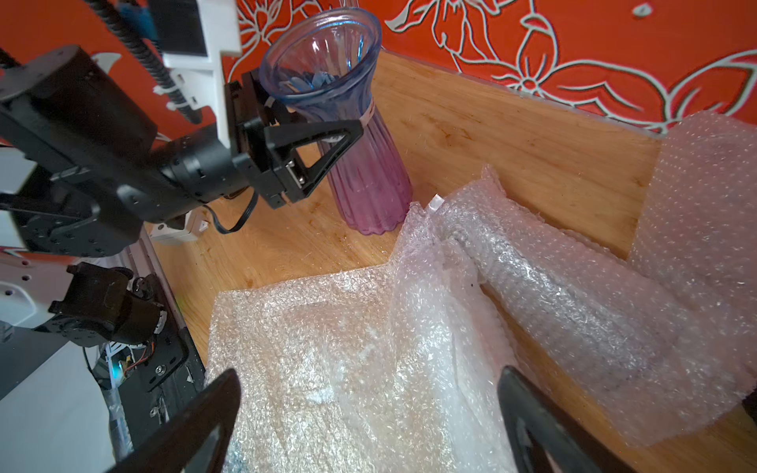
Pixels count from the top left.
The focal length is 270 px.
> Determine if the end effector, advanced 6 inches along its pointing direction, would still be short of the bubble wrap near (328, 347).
yes
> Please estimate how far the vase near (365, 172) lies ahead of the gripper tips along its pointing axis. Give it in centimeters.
~24.3 centimeters
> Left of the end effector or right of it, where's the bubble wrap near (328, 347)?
left
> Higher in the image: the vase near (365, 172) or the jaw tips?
the vase near (365, 172)
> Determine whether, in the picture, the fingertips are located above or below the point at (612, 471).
above
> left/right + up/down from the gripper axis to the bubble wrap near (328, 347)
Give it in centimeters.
left by 6.1 centimeters / down by 21.2 centimeters
